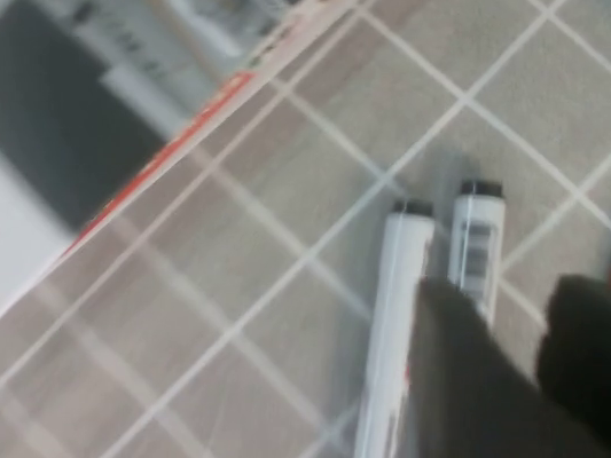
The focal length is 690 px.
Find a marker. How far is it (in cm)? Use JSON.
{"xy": [477, 235], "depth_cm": 23.8}
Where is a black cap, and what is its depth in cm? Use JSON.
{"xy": [482, 188], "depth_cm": 23.8}
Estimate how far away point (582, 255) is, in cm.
23.3
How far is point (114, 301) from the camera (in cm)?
25.7
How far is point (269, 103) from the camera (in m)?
0.252
